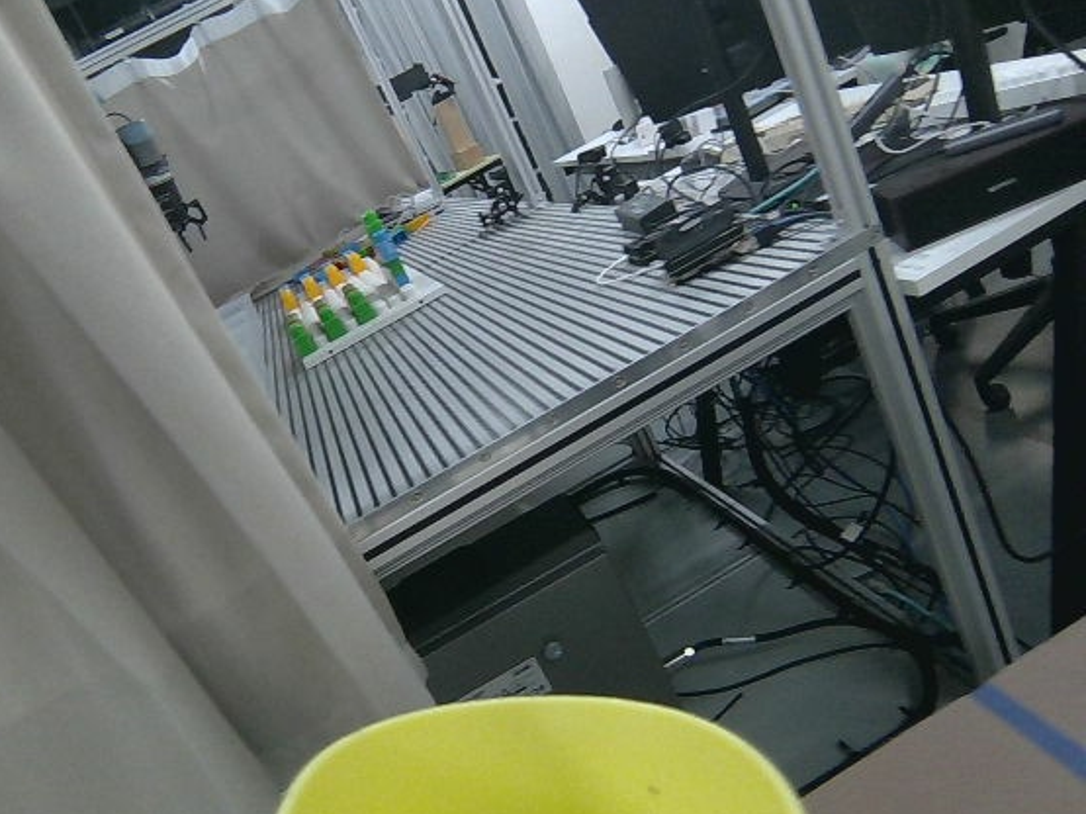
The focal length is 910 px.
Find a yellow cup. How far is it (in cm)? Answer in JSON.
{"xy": [519, 777], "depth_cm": 16.1}
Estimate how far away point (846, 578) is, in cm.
152.0
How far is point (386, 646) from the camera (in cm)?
86.9
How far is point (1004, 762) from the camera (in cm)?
33.7
